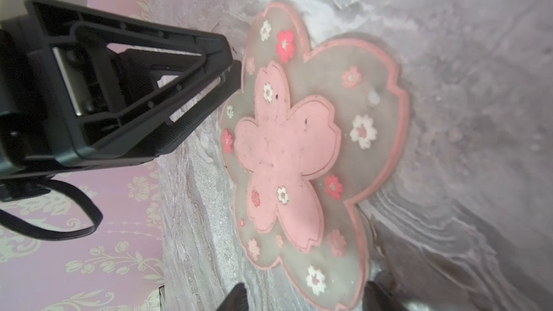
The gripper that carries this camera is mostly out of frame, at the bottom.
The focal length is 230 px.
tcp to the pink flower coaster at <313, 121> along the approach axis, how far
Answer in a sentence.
I'd say 4.6 centimetres.
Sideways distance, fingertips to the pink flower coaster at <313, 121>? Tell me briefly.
Something like 0.7 centimetres to the right.
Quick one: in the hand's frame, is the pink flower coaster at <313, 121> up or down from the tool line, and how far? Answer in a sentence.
Offset is 5.5 centimetres up.
